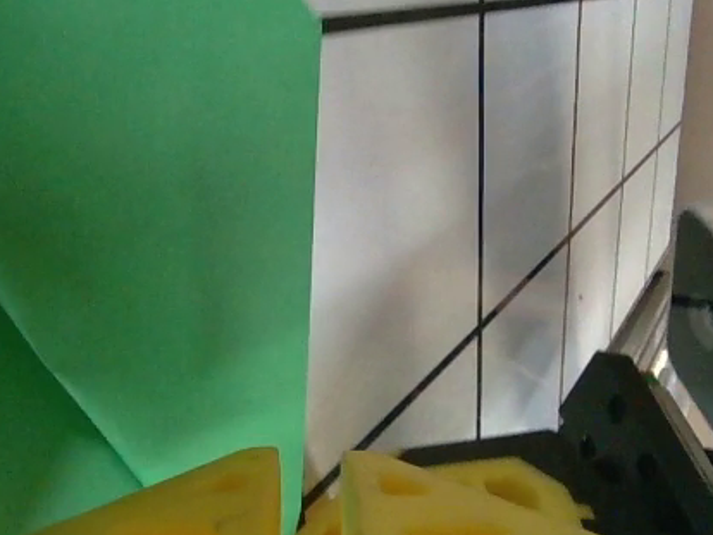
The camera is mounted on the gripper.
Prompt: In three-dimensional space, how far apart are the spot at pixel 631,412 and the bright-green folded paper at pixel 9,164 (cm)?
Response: 14.1 cm

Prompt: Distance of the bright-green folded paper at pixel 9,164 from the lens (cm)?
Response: 7.3 cm

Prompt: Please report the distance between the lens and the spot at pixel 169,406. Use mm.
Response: 101 mm

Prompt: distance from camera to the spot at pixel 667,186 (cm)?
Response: 52.2 cm

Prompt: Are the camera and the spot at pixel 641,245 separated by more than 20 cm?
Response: Yes

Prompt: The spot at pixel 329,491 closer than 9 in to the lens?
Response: Yes

